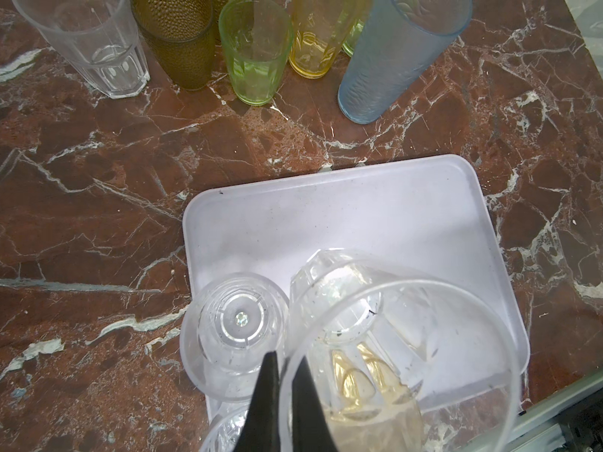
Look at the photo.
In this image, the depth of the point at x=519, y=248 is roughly 14.5 inches.
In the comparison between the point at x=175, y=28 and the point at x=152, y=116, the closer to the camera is the point at x=175, y=28.
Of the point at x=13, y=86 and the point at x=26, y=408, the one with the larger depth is the point at x=13, y=86.
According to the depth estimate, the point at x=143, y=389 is 9.5 inches from the camera.
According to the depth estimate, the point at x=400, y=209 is 13.2 inches from the camera.
